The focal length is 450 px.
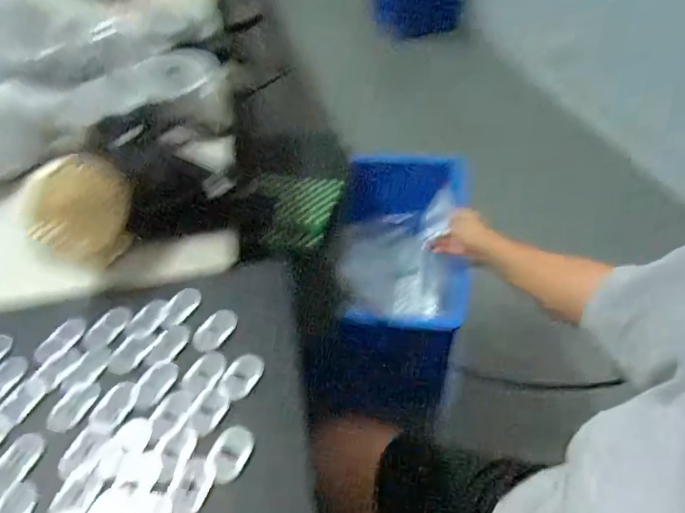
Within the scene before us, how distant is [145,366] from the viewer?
38.0 centimetres

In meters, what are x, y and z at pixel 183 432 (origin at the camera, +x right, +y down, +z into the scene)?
(-0.119, 0.133, 0.340)

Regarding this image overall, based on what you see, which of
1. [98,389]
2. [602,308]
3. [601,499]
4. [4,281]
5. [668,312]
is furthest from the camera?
[4,281]

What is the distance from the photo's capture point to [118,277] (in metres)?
0.448

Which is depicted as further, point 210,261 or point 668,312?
point 210,261

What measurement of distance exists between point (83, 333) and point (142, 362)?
2.60 inches

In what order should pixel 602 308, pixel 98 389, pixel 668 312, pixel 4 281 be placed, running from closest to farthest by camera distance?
pixel 668 312 → pixel 98 389 → pixel 602 308 → pixel 4 281

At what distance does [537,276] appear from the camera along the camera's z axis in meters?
0.525

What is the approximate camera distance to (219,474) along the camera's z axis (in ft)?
1.040

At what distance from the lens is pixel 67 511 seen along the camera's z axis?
0.305m

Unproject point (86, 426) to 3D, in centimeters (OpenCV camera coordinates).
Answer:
(-19.5, 13.0, 34.6)

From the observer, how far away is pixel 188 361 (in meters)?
0.381

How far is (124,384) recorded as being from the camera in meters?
0.370

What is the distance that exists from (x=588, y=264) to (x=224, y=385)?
390 millimetres

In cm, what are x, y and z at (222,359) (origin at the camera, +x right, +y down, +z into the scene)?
(-10.1, 8.6, 38.1)

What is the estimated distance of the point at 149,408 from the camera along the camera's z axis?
355mm

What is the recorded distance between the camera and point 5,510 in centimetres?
30.9

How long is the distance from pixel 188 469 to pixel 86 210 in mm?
258

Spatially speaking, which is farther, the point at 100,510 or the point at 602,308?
the point at 602,308

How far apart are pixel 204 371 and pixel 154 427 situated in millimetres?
54

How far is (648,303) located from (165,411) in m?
0.374

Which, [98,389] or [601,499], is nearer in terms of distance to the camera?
[601,499]

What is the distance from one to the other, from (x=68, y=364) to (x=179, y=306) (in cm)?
10.0
